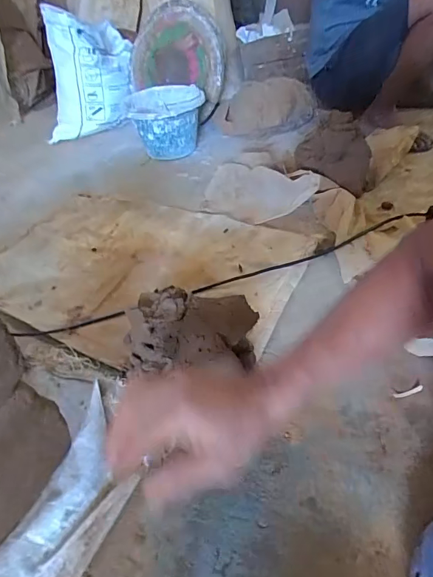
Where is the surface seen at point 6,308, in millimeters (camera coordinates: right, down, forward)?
(-421, 40, 805)

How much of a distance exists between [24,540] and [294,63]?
1.482 m

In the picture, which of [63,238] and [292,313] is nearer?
[292,313]

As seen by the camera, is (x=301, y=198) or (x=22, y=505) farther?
(x=301, y=198)

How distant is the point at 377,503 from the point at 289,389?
25.1 centimetres

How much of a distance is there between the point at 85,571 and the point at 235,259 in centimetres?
57.2

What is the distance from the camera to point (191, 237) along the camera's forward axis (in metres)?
0.910

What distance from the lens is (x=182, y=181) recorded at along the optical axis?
111.3cm

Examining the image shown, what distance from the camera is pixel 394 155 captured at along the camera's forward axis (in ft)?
3.336

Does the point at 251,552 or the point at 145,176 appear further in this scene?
the point at 145,176

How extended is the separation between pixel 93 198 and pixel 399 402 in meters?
0.896

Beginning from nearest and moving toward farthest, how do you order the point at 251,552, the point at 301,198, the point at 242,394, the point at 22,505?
the point at 242,394 < the point at 251,552 < the point at 22,505 < the point at 301,198

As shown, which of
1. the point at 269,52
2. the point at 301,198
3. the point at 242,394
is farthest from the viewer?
the point at 269,52

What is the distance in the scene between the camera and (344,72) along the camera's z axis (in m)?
1.186

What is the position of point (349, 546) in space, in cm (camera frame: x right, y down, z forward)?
(15.7, 30.4, 45.7)

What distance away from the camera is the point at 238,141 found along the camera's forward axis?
4.138 feet

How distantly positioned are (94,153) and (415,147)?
3.245 ft

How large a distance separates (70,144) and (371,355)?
53.83 inches

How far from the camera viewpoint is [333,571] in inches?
17.39

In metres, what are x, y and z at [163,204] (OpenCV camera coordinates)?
(-0.137, -0.221, 1.025)

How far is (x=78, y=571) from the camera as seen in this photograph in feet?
1.541

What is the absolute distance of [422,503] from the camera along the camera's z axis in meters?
0.476

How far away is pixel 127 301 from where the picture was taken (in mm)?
807
